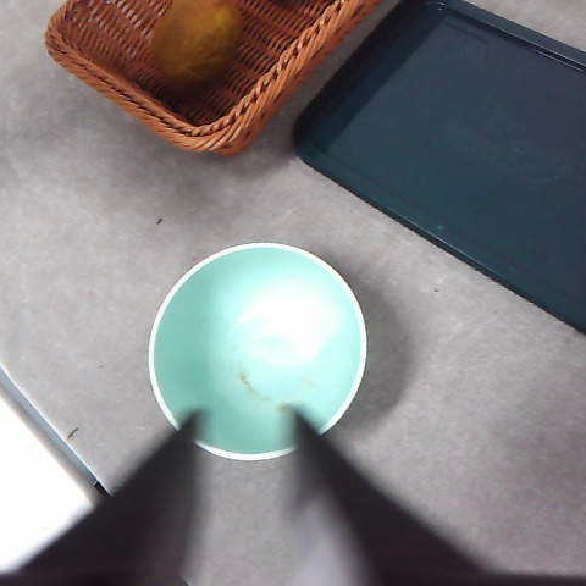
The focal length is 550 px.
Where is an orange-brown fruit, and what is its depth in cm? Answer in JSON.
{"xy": [193, 38], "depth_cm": 37.9}
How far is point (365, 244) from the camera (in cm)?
36.0
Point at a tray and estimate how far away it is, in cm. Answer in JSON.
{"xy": [490, 158], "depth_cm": 35.5}
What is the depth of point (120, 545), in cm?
7.2
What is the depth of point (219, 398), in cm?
32.8
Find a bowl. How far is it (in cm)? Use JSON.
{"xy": [258, 349], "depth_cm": 35.1}
